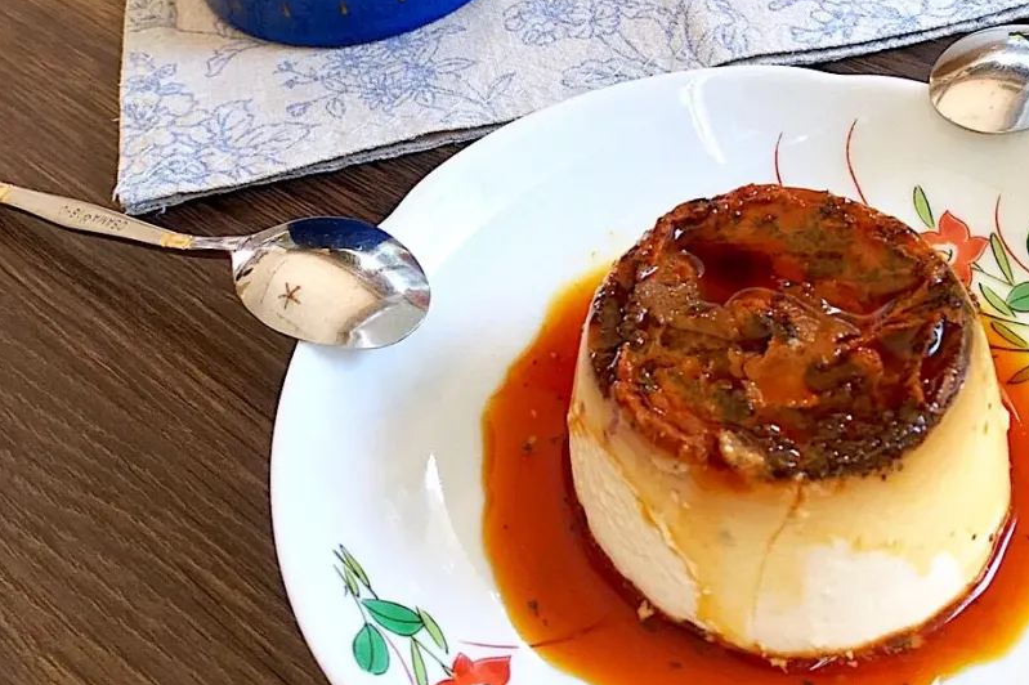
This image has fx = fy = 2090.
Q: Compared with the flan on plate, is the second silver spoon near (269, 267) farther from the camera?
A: Yes.
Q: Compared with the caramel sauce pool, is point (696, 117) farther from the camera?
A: Yes.
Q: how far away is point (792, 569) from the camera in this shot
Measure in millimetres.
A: The camera depth at point (792, 569) is 337 mm.
